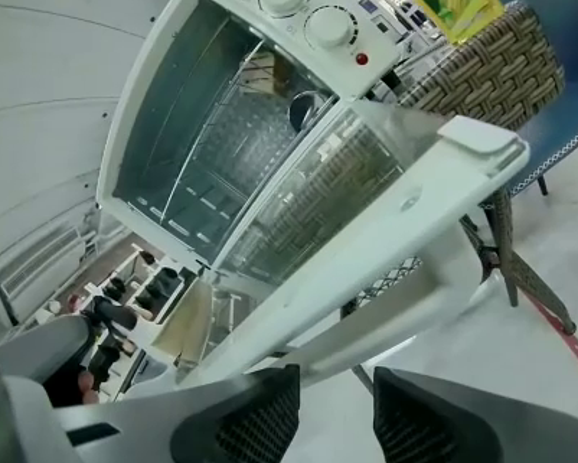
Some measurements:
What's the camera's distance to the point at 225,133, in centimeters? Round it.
Roughly 49 centimeters.

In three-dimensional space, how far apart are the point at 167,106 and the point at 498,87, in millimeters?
Around 391 millimeters.

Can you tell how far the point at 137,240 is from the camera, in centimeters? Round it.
The camera is 391 centimeters from the point at 137,240.

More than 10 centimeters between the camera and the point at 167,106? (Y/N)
Y.

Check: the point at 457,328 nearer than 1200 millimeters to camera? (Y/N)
Y.

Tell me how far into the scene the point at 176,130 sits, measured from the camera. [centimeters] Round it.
38 centimeters.

